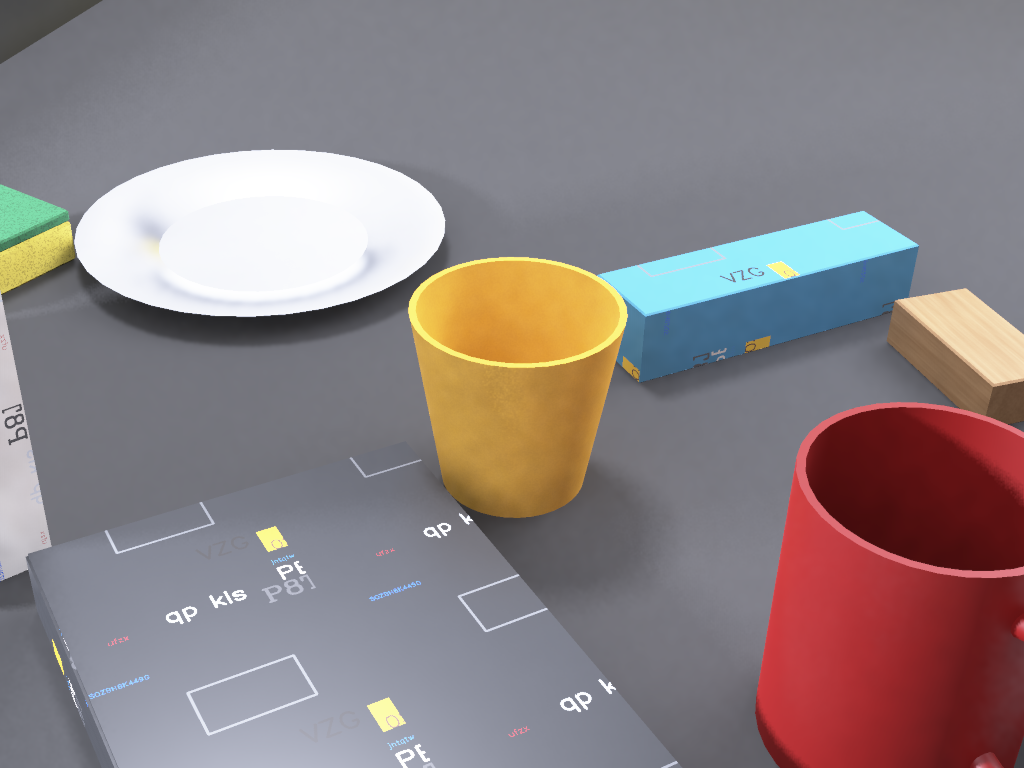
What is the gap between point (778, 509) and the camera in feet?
1.991

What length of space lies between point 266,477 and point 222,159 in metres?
0.311

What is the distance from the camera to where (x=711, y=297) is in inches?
26.84

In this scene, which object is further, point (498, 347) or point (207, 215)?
point (207, 215)

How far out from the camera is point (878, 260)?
725mm

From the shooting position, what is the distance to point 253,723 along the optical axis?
0.459 m

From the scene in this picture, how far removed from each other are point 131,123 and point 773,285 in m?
0.471

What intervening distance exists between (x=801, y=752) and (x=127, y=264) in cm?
45.4

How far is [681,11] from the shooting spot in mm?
1162

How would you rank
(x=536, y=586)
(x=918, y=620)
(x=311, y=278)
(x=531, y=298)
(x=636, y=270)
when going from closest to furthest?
1. (x=918, y=620)
2. (x=536, y=586)
3. (x=531, y=298)
4. (x=636, y=270)
5. (x=311, y=278)

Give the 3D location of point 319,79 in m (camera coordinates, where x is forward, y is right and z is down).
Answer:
(1.014, -0.139, -0.220)

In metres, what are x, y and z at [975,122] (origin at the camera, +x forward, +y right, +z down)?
(0.977, 0.323, -0.182)

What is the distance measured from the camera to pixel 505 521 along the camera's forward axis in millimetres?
595

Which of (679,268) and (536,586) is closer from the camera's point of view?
(536,586)

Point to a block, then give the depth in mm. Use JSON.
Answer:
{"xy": [963, 351], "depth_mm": 671}

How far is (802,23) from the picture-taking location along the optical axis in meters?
1.144

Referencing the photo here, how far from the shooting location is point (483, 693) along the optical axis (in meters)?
0.473

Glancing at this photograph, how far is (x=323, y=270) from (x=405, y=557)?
10.87 inches

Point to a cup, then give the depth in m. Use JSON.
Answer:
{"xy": [515, 410], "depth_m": 0.555}
